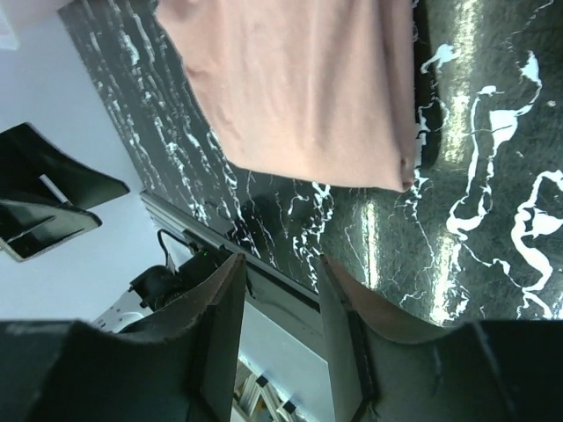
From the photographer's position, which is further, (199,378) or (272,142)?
(272,142)

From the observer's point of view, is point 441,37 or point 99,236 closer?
point 441,37

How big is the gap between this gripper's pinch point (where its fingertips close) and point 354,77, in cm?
10.8

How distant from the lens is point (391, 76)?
0.624 ft

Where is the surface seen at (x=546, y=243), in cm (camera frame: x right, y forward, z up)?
(15.1, 19.7, -1.7)

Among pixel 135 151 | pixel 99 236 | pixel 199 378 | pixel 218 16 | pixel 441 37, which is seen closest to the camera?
pixel 199 378

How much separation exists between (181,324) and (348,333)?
39 millimetres

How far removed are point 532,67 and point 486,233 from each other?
104 mm

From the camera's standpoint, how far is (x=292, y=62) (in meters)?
0.20

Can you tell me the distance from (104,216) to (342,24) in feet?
2.59

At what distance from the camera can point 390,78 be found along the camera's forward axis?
19.0 cm

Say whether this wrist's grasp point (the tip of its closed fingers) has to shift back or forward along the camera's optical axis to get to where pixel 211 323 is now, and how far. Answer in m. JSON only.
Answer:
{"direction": "back", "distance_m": 0.067}

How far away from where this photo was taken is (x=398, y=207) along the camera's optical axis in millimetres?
264

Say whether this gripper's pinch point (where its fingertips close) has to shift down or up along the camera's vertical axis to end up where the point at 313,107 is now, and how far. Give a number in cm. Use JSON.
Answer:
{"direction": "up", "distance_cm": 8.3}

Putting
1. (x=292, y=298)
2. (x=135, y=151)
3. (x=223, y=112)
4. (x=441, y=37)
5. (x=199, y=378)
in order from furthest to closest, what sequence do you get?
(x=135, y=151) > (x=292, y=298) > (x=223, y=112) > (x=441, y=37) > (x=199, y=378)

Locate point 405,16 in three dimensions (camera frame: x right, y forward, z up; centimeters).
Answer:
(6.3, 17.8, 10.4)

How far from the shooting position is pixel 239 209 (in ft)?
1.55

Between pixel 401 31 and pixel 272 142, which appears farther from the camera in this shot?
pixel 272 142

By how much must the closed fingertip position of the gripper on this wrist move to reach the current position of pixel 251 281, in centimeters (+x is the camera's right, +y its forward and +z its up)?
(-5.6, 43.9, -9.5)

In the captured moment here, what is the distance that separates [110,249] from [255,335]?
1.374ft

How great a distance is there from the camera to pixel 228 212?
19.91 inches

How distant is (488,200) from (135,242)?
0.85m

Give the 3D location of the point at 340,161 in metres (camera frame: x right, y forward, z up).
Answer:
(0.036, 0.221, 0.034)

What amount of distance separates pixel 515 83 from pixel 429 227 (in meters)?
0.11

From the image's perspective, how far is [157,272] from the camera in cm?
58.9

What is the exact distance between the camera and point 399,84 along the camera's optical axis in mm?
192

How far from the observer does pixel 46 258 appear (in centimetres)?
75.4
